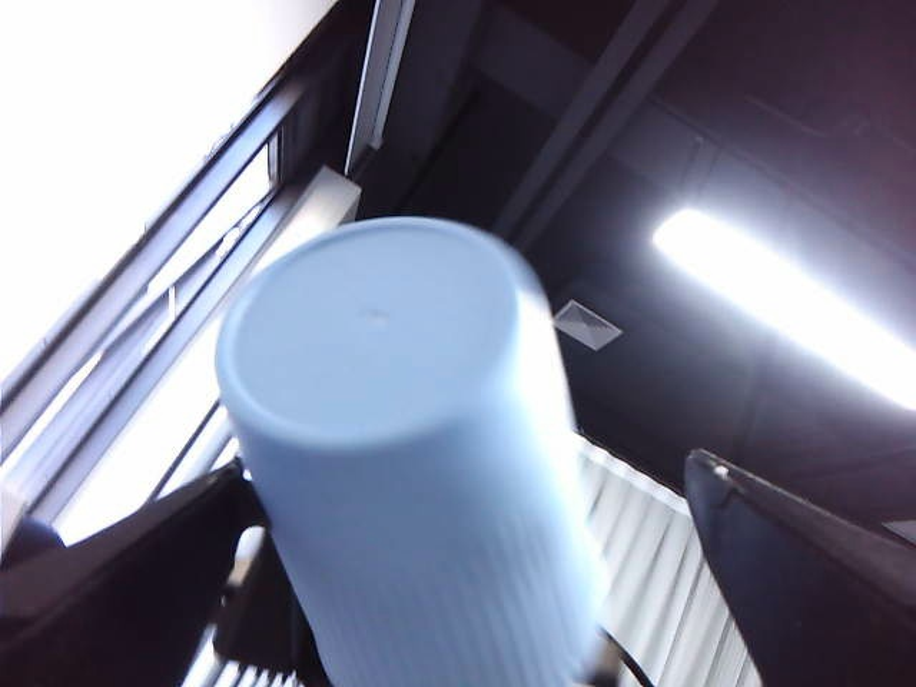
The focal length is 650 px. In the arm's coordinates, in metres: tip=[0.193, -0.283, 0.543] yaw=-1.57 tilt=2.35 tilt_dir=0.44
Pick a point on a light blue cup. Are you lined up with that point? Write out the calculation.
Light blue cup: at (417, 458)
Where the gripper would land if it went straight down: (411, 647)
Offset right in the picture ≈ -0.006 m
Offset up in the picture ≈ -0.035 m, after correcting for the viewing angle (in raw pixels, the point is above the landing spot)
Picture right, in the arm's axes = (cos(yaw), sin(yaw)) = (cos(-1.57), sin(-1.57)) = (0.001, -1.000)
Picture up, in the arm's axes = (-sin(yaw), cos(yaw)) = (1.000, 0.001)
Move = offset right × picture right + offset up × picture up = -0.006 × (0.001, -1.000) + (-0.035) × (1.000, 0.001) = (-0.035, 0.006) m
New position = tip + move = (0.193, -0.283) + (-0.035, 0.006) = (0.158, -0.277) m
Length of the move = √((-0.035)² + 0.006²) = 0.036 m
Lined up (within 0.02 m)? 0.036 ≥ 0.02, so no
